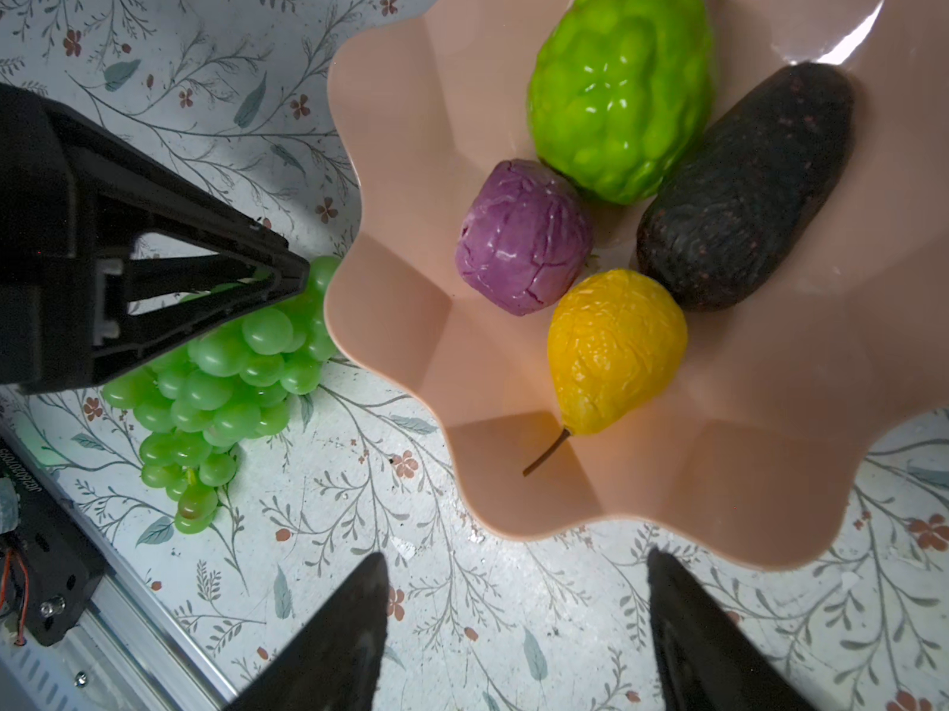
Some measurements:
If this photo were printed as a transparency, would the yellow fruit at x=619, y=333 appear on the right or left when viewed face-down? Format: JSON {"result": "left"}
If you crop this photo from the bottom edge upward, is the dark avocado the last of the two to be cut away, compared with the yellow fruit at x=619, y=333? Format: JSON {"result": "yes"}
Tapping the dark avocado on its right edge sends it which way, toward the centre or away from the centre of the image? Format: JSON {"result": "toward the centre"}
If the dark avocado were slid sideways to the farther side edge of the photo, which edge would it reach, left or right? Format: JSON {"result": "left"}
